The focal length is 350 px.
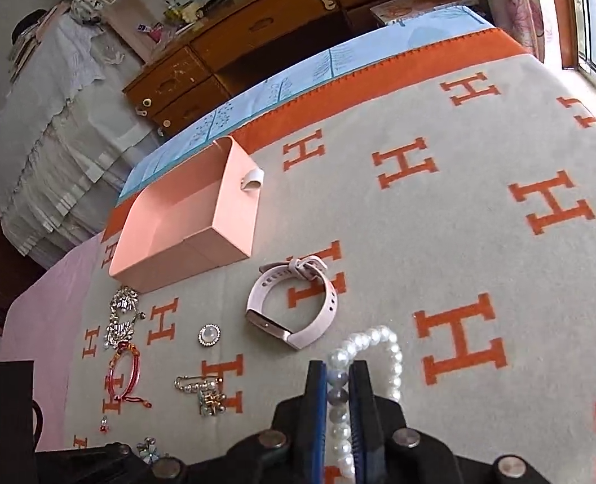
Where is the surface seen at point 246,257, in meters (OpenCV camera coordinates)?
(-0.045, 0.013, 0.298)

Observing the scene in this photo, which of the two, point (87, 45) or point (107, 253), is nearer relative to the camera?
point (107, 253)

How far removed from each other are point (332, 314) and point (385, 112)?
205 millimetres

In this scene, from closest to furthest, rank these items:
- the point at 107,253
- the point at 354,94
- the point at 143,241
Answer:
the point at 354,94
the point at 143,241
the point at 107,253

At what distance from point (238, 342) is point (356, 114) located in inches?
9.61

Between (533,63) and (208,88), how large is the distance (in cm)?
113.7

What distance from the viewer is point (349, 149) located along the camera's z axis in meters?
0.305

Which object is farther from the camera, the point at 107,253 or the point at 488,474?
the point at 107,253

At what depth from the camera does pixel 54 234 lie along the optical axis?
1.671 m

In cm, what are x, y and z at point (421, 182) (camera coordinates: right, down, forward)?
(9.0, -4.6, 24.3)

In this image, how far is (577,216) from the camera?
163 millimetres

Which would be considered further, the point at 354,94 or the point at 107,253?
the point at 107,253

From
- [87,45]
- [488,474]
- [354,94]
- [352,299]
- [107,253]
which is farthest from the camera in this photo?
[87,45]

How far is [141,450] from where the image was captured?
0.823 feet

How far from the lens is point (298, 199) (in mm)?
304

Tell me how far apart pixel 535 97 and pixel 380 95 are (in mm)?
158

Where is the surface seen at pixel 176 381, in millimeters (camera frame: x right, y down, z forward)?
(-107, 116, 266)

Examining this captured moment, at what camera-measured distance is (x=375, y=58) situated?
1.265ft

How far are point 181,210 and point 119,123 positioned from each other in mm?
1130

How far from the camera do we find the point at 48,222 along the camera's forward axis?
5.131 ft

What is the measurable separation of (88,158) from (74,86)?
1.092 feet

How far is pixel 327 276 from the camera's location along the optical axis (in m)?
0.242

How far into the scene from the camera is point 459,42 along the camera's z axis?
0.321m
